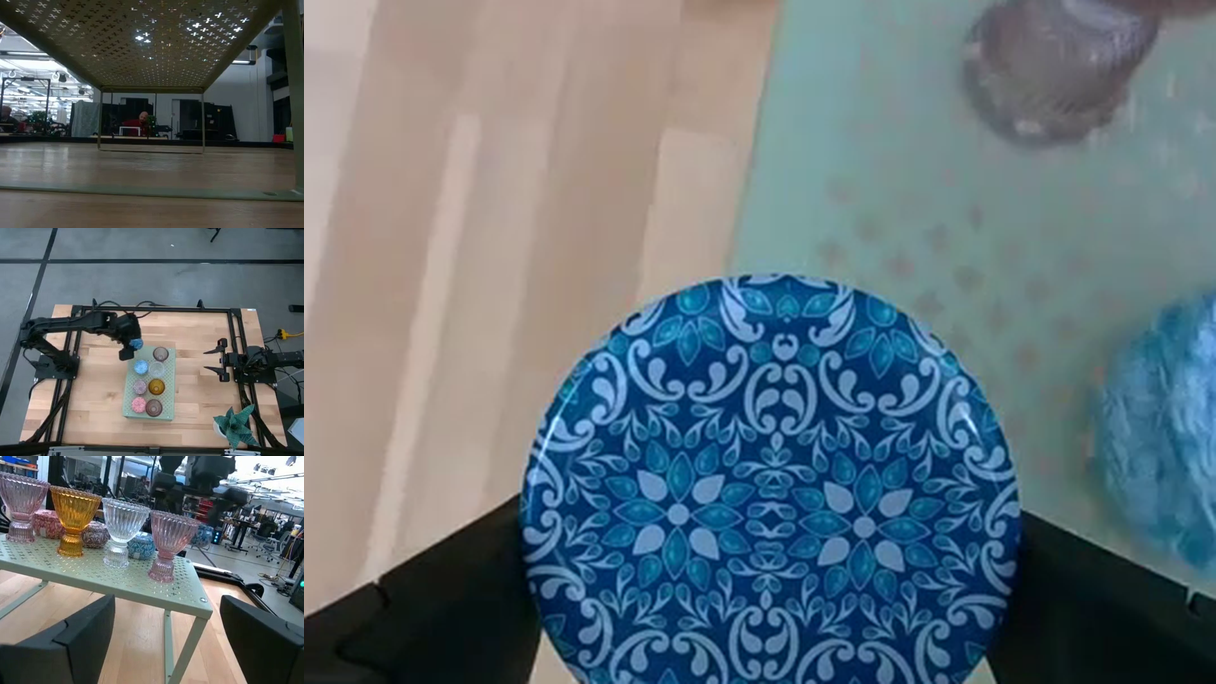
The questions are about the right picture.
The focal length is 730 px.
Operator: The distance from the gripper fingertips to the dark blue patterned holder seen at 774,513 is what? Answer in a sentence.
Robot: Measured from the fingertips, the dark blue patterned holder seen at 774,513 is 21 millimeters away.
